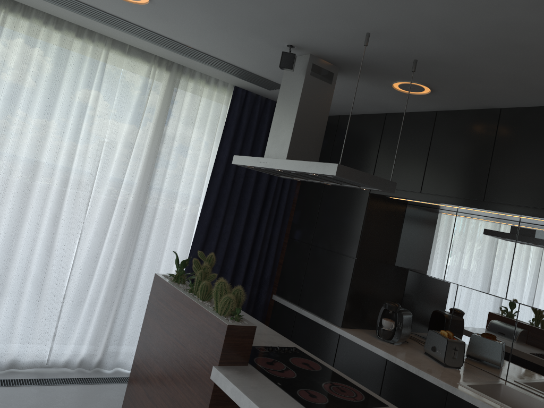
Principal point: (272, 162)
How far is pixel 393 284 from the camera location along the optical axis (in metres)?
4.07

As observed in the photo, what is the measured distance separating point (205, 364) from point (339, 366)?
1.63 m

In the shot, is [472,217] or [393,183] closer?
[393,183]

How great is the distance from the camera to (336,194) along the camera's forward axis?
4166mm

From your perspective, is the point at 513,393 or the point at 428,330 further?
the point at 428,330

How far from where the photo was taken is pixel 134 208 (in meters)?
3.84

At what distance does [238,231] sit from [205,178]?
0.60 meters

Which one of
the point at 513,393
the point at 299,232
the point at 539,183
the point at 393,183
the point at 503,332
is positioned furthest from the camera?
the point at 299,232

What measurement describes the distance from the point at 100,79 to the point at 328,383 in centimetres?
267

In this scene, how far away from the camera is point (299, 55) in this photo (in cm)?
298

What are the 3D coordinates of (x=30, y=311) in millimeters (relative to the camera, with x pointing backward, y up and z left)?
(-3429, -1092, 1764)

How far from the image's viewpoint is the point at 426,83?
2956 mm

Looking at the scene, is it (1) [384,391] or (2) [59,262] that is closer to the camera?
(1) [384,391]

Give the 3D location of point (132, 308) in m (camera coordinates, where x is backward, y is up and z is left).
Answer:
(-3.89, -1.22, 1.16)

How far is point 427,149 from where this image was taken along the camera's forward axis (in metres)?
3.48

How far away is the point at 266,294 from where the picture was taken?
4.51 m

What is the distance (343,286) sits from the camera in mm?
3833

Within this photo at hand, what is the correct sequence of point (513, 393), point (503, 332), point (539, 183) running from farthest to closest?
point (503, 332) → point (513, 393) → point (539, 183)

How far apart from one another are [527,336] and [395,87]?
195cm

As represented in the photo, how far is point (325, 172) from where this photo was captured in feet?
7.75

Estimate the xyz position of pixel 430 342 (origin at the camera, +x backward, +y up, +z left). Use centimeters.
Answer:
(-347, -134, -117)

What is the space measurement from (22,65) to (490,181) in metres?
3.27

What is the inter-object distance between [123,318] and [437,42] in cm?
312
